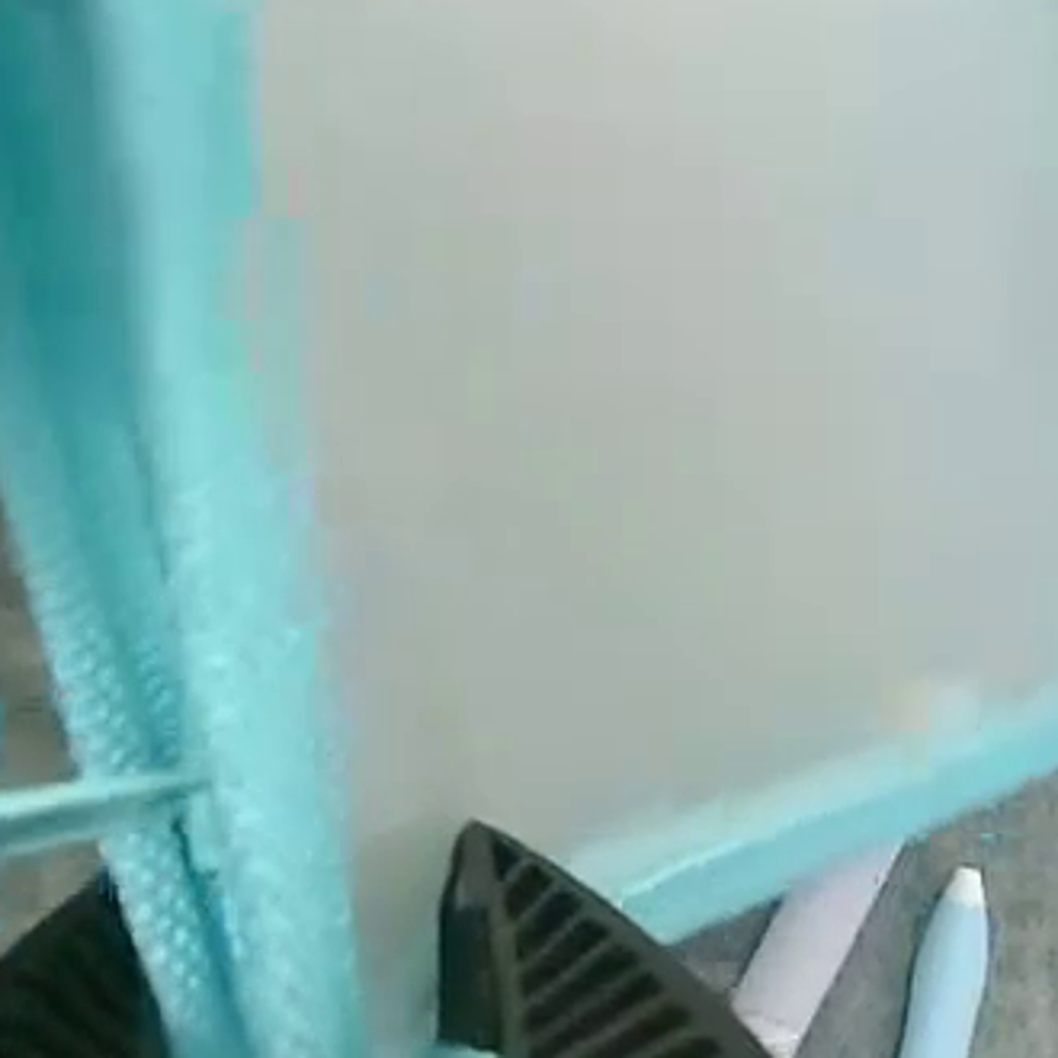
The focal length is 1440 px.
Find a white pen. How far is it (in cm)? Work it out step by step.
Position in the image: (806, 947)
Endpoints: (774, 921), (845, 958)
Size in the image = √((845 - 774)² + (958 - 921)²) = 80 px
True size ≈ 1.3 cm
Depth = focal length × true size / size in the image = 1440 × 1.3 / 80 = 23.4 cm
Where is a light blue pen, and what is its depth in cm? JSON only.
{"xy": [947, 989], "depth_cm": 23.9}
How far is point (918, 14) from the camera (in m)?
0.204
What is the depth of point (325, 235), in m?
0.146
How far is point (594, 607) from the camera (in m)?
0.172
